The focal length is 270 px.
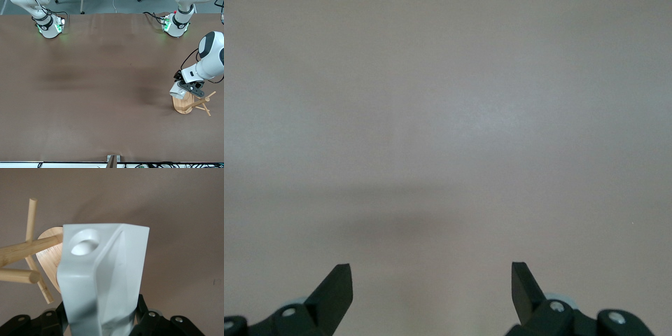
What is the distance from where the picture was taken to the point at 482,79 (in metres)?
0.62

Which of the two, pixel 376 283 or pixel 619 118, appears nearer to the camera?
pixel 619 118

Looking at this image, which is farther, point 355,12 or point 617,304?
point 617,304

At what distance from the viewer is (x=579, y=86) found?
61.9 centimetres

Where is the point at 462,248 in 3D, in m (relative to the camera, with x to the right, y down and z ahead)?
(0.031, 0.194, 0.660)

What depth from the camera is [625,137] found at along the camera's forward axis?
0.63 m

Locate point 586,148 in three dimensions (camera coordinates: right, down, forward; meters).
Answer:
(0.321, -0.048, 0.633)

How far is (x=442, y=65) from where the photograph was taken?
619 mm

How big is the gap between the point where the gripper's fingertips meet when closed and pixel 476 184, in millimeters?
488

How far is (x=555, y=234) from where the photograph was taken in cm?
65.3

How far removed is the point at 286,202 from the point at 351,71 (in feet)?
1.15

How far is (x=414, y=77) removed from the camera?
0.62 meters

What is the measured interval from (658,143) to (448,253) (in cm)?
56.1

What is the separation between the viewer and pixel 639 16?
60.3 centimetres

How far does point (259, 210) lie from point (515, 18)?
75.7 cm

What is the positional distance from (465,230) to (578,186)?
290mm

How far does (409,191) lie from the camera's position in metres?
0.65

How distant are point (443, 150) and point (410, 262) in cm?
28.7

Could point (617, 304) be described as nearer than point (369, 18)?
No

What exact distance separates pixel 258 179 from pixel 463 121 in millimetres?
512

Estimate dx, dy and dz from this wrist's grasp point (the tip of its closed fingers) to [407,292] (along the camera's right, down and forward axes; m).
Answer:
(-0.094, 0.248, 0.509)

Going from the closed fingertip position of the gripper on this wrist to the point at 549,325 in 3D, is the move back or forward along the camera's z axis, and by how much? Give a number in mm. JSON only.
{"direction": "back", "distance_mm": 70}

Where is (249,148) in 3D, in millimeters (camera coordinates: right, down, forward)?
(-478, -49, 643)

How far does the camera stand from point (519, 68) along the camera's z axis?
2.027ft

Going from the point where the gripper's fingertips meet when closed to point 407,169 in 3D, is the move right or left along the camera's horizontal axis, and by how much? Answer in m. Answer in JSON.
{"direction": "left", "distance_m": 0.089}
